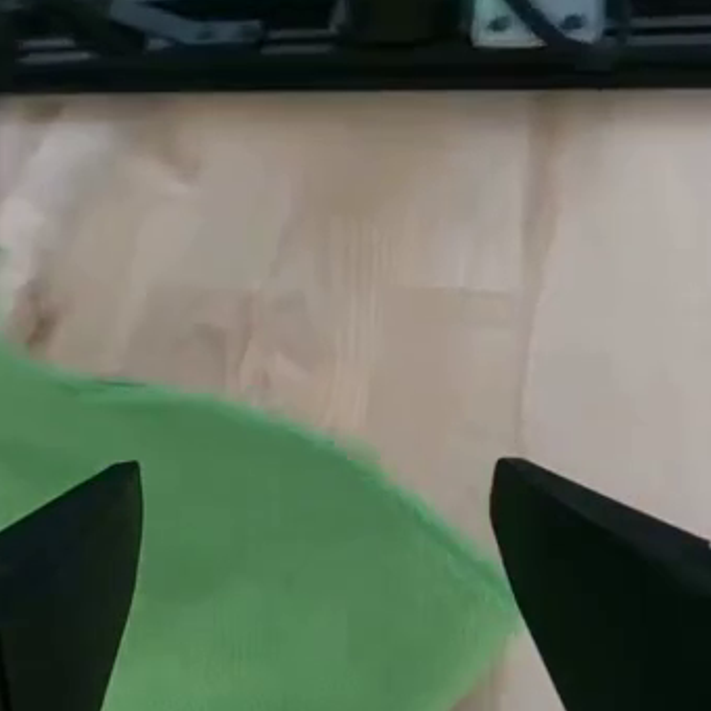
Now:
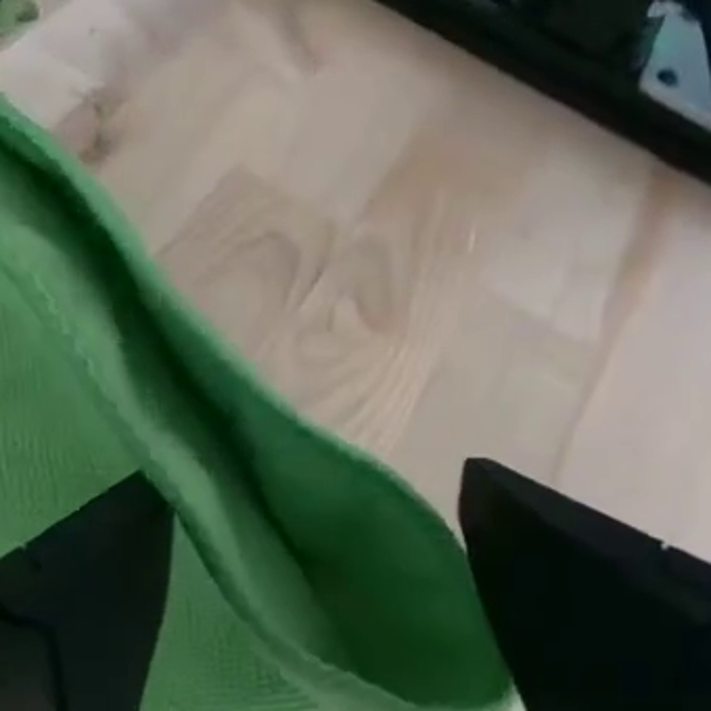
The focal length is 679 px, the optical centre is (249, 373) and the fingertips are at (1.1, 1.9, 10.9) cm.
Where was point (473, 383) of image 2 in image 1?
[413, 374]
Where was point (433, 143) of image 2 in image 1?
[317, 183]
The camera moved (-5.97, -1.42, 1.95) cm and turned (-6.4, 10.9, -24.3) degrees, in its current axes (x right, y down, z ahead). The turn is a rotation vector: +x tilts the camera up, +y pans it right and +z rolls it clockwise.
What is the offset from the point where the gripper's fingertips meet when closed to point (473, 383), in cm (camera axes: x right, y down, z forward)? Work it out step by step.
In image 1: (413, 374)
Lens distortion: small
Corrected for the turn = (413, 374) rotated by (6.4, -10.9, 24.3) degrees = (286, 340)
Disparity in x = 286 - 473 = -187 px
Pixels from centre = 286 - 249 = 37 px
Depth = (focal length * move right - pixels from centre * move ahead) / disparity = (679 * (-5.97) - 37 * 1.95) / (-187) = (-4053.63 - 72.15) / (-187) = -4125.78 / (-187) = 22.1 cm
Right of the camera = (x - centre x) * depth / focal length = (473 - 249) * 22.1 / 679 = 7.3 cm
Down from the camera = (y - centre y) * depth / focal length = (383 - 373) * 22.1 / 679 = 0.3 cm
Offset = (right, down, depth) - fingertips = (7.3, 0.3, 22.1) - (1.1, 1.9, 10.9) = (6.2, -1.6, 11.2) cm
Is that point where the fingertips would close? no
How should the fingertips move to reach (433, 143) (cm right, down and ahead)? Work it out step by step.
In image 1: (317, 183)
Lens distortion: small
Corrected for the turn = (317, 183) rotated by (6.4, -10.9, 24.3) degrees = (282, 123)
Disparity in x = 282 - 433 = -151 px
Pixels from centre = 282 - 249 = 33 px
Depth = (focal length * move right - pixels from centre * move ahead) / disparity = (679 * (-5.97) - 33 * 1.95) / (-151) = (-4053.63 - 64.35) / (-151) = -4117.98 / (-151) = 27.3 cm
Right of the camera ~ 7.5 cm
Down from the camera ~ -9.3 cm
Offset = (right, down, depth) - fingertips = (7.5, -9.3, 27.3) - (1.1, 1.9, 10.9) = (6.4, -11.2, 16.4) cm
Is that point where the fingertips would close? no
